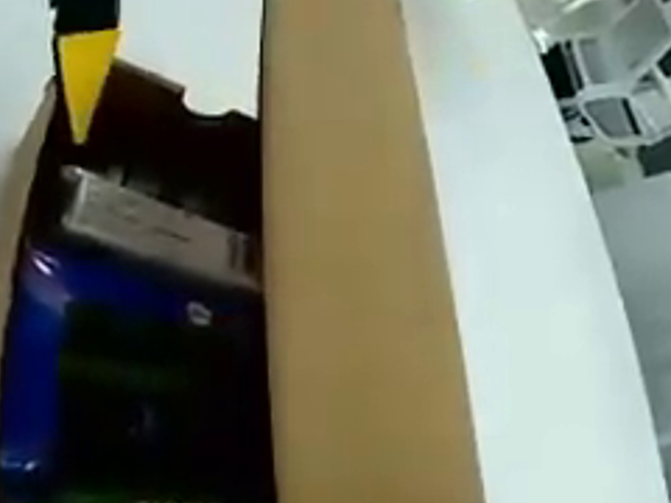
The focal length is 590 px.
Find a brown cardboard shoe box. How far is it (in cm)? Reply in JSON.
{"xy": [378, 484], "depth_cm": 10.8}
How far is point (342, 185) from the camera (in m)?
0.135
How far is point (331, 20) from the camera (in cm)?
15.7
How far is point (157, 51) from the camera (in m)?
0.381
